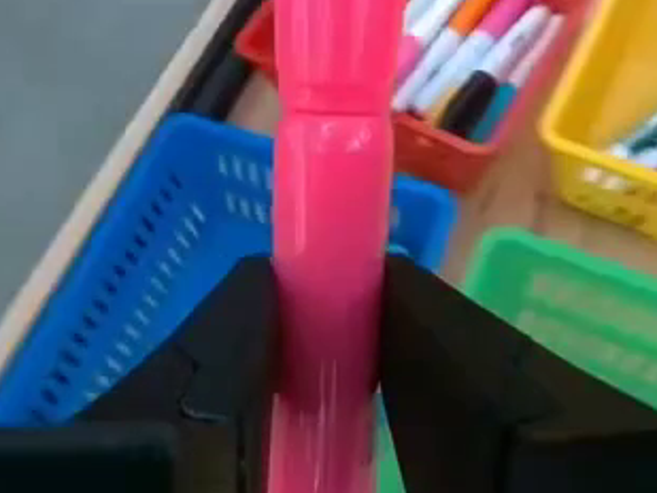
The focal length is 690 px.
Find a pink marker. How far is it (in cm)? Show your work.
Location: (339, 100)
Edge pixels: (274, 213), (388, 219)
Apparent size = √((388 − 274)² + (219 − 213)²) = 114 px
Physical size ≈ 1.6 cm
Depth = focal length × physical size ÷ apparent size = 690 × 1.6 ÷ 114 = 9.7 cm
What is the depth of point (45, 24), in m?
1.555
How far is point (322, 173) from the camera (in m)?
0.090
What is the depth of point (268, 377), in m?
0.079
